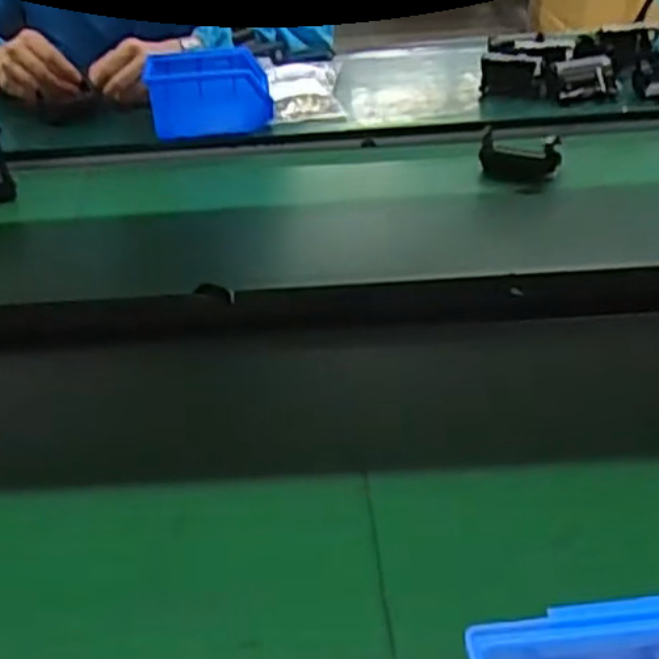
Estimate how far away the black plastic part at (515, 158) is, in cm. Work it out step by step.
Edge pixels: (478, 152), (562, 161)
Actual size ≈ 8.1 cm
Apparent size = √((562 − 478)² + (161 − 152)²) = 84 px
Focal length ≈ 860 px
Distance = focal length × actual size / apparent size = 860 × 8.1 / 84 = 82.9 cm
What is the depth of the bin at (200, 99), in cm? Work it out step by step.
Edge pixels: (147, 95), (271, 96)
Actual size ≈ 14.1 cm
Apparent size = √((271 − 147)² + (96 − 95)²) = 124 px
Distance = focal length × actual size / apparent size = 860 × 14.1 / 124 = 97.8 cm
